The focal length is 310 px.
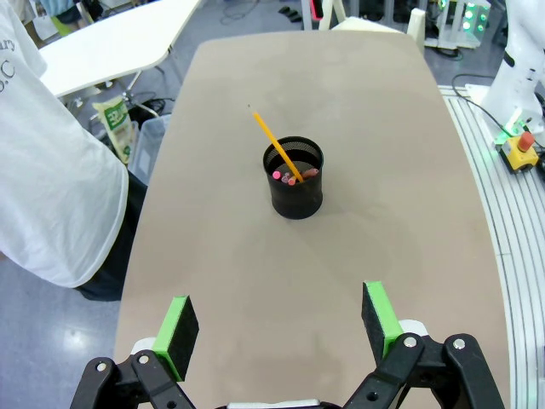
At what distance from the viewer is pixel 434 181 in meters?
0.483

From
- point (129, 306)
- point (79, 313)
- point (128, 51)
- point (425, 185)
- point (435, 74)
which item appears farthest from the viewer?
point (435, 74)

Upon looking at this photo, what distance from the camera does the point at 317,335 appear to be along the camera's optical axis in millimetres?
394

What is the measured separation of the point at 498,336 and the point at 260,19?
3204mm

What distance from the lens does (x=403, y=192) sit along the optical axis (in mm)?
481

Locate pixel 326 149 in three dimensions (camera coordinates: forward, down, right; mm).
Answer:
(541, -111, 93)

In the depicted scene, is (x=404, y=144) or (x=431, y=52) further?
(x=431, y=52)

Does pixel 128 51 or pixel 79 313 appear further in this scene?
pixel 79 313

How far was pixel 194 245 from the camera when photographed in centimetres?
48.1

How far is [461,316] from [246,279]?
1.065ft

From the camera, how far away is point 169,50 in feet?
2.742

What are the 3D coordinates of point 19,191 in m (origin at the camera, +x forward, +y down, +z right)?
(0.405, -0.035, -0.445)

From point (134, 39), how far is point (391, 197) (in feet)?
3.258

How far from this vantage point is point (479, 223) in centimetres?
43.5

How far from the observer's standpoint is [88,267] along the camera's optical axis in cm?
58.9

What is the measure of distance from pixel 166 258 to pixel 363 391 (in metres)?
0.450

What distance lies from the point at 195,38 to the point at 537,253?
311.1 cm

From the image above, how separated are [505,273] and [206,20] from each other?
344.0 cm

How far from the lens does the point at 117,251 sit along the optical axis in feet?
2.242

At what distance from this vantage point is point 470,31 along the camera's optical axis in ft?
7.088

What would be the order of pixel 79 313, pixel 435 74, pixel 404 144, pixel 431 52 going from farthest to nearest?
pixel 431 52 → pixel 435 74 → pixel 79 313 → pixel 404 144

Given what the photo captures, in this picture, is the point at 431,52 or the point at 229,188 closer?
the point at 229,188

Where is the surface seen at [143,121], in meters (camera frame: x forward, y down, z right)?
(2.076, -0.666, -0.969)
